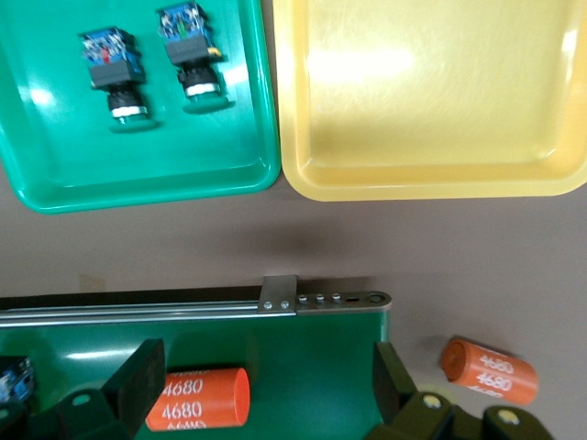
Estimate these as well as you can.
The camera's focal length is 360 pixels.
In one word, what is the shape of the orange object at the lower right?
Cylinder

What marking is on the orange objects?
The number 4680 in white

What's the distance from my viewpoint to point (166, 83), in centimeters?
Its depth is about 31.3 cm.

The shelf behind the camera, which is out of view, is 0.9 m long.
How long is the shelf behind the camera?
The shelf behind the camera is 0.9 m long.

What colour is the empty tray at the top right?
Yellow

